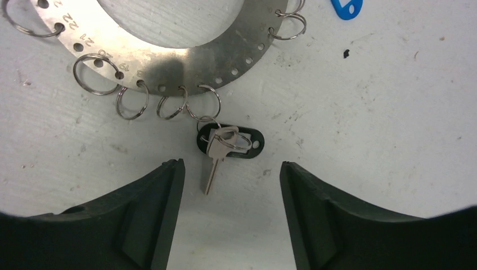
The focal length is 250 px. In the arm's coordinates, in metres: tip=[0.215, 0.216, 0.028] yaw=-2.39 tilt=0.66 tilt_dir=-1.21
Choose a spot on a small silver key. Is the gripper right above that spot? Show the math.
Small silver key: at (217, 150)
Where the gripper would land: (224, 154)
Offset right in the picture ≈ -0.005 m
Offset up in the picture ≈ 0.003 m
Picture right, in the arm's axes = (cos(yaw), sin(yaw)) = (cos(-2.39), sin(-2.39)) = (-0.731, -0.683)
Picture up, in the arm's axes = (-sin(yaw), cos(yaw)) = (0.683, -0.731)
Move = offset right · picture right + offset up · picture up = -0.005 · (-0.731, -0.683) + 0.003 · (0.683, -0.731) = (0.006, 0.001) m
Target = tip + move = (0.215, 0.216) + (0.006, 0.001) = (0.221, 0.217) m
Length of the move = √(0.006² + 0.001²) = 0.006 m
Lined up (within 0.02 m)? 0.006 < 0.02, so yes
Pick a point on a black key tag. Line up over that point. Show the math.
Black key tag: at (257, 138)
Where the gripper would land: (224, 154)
Offset right in the picture ≈ 0.024 m
Offset up in the picture ≈ 0.009 m
Picture right, in the arm's axes = (cos(yaw), sin(yaw)) = (cos(-2.39), sin(-2.39)) = (-0.731, -0.683)
Picture up, in the arm's axes = (-sin(yaw), cos(yaw)) = (0.683, -0.731)
Move = offset right · picture right + offset up · picture up = 0.024 · (-0.731, -0.683) + 0.009 · (0.683, -0.731) = (-0.011, -0.023) m
Target = tip + move = (0.215, 0.216) + (-0.011, -0.023) = (0.204, 0.193) m
Length of the move = √((-0.011)² + (-0.023)²) = 0.025 m
Lined up already (within 0.02 m)? 0.025 ≥ 0.02, so no
